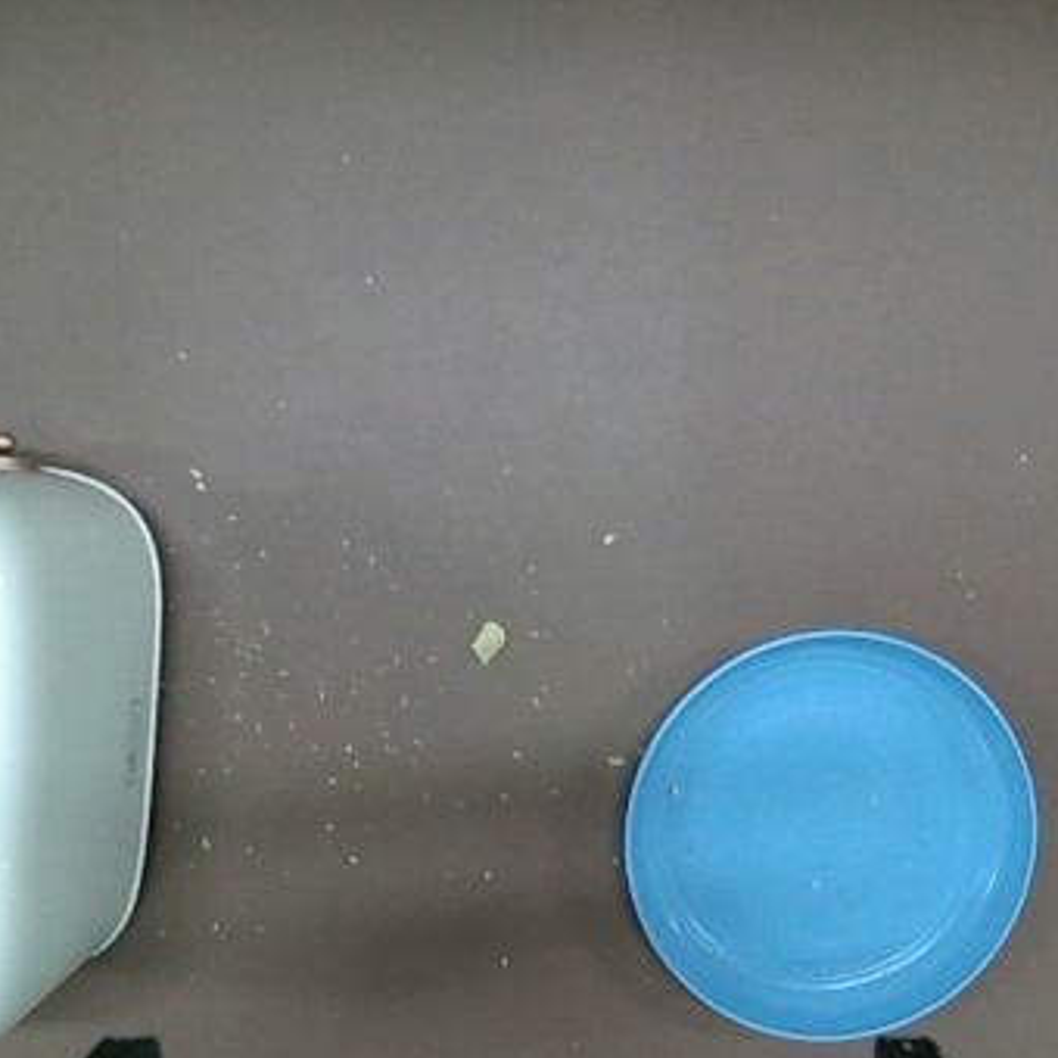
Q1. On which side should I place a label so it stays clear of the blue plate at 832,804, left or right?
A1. left

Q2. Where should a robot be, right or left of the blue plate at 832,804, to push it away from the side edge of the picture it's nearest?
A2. right

